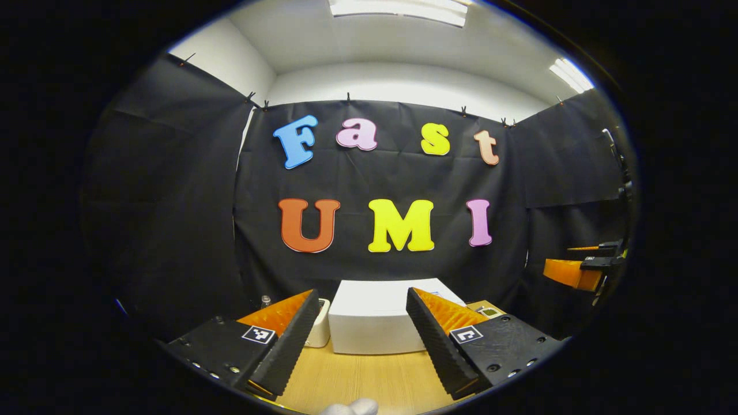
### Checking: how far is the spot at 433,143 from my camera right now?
Its depth is about 94.7 cm.

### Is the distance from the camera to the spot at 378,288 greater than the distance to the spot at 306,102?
no

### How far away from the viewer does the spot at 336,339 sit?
39.4 cm from the camera.

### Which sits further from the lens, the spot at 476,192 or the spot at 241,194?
I'd go with the spot at 476,192.

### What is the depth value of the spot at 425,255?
It's about 87.2 cm away.

